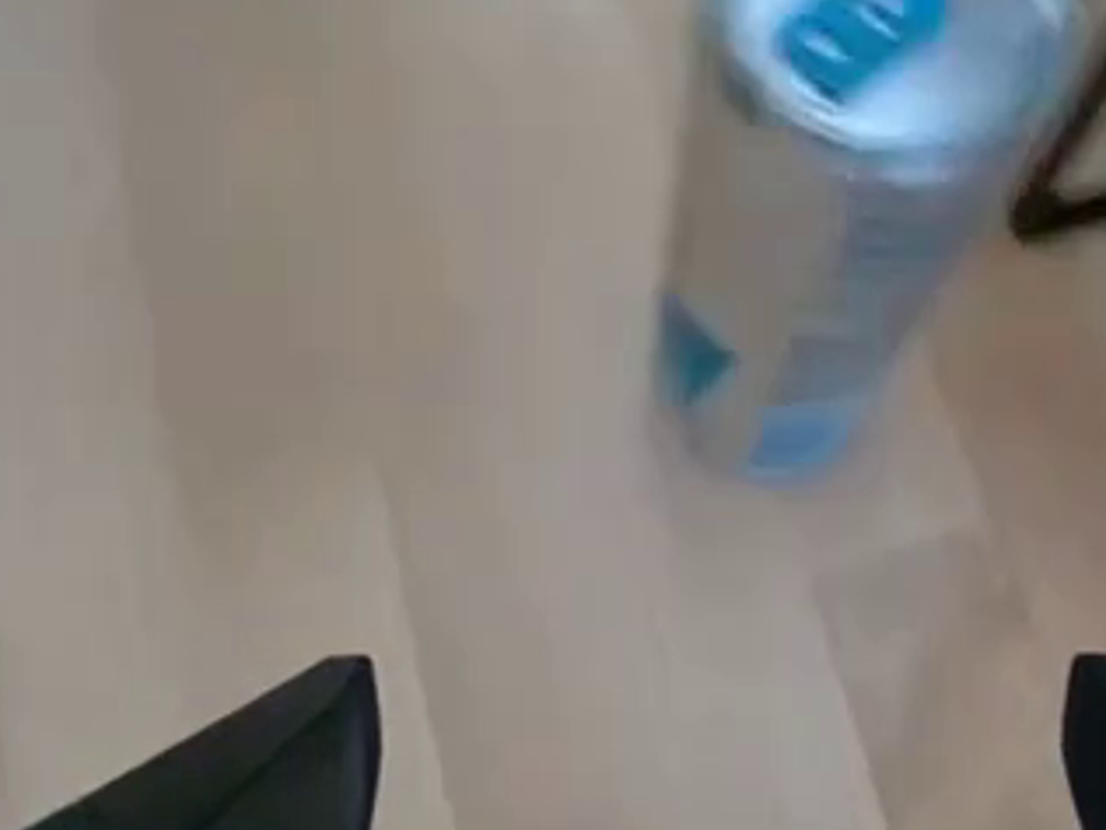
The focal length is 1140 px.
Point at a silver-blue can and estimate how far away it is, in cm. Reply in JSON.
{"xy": [890, 12], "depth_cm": 15.5}
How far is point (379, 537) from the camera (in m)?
0.271
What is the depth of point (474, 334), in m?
0.286
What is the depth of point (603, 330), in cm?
28.7
